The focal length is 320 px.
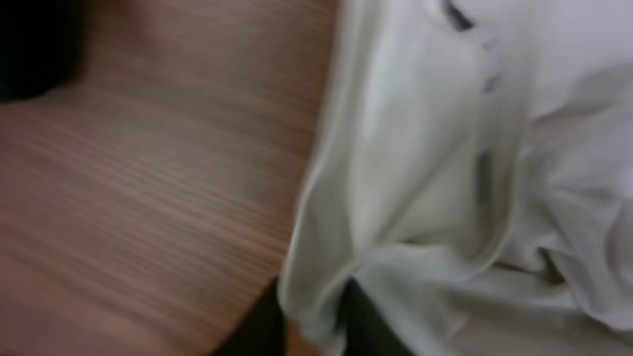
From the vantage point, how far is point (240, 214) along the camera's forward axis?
16.8cm

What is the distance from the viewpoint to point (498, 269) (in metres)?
0.167

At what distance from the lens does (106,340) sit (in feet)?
0.722

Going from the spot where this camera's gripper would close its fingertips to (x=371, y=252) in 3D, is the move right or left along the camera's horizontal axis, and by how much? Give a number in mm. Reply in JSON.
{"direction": "right", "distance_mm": 28}

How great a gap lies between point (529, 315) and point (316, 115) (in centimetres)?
15.8

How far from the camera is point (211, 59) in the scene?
0.141 metres

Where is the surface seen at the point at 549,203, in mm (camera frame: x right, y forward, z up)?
(114, 156, -12)

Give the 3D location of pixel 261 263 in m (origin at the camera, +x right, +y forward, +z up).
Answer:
(-0.031, 0.177, -0.047)

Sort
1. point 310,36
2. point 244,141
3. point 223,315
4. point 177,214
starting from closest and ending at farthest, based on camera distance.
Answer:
point 310,36 < point 244,141 < point 177,214 < point 223,315

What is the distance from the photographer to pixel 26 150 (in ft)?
0.564

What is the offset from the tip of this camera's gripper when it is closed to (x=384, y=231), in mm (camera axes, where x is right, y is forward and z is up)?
(35, 67, 7)

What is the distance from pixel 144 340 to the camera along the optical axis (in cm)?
21.5

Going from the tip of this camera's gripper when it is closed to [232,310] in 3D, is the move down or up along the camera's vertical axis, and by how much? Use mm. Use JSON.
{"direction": "down", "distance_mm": 46}

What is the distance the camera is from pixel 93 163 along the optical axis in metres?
0.169

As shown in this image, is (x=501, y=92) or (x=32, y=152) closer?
(x=501, y=92)

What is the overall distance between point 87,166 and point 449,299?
0.205 meters

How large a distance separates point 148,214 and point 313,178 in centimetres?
9.3

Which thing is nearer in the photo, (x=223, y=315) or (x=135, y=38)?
(x=135, y=38)

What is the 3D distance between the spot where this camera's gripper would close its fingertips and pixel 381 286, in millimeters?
80

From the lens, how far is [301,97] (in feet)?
0.466

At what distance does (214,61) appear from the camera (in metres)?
0.142

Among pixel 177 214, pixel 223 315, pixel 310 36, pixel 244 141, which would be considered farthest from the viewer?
pixel 223 315

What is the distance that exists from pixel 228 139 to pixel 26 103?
0.108 m

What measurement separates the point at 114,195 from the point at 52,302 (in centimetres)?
10.6

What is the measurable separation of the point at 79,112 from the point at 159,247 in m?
0.082

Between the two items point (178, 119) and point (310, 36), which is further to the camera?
point (178, 119)

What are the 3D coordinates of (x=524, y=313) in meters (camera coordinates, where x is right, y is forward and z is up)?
(0.113, 0.172, -0.073)
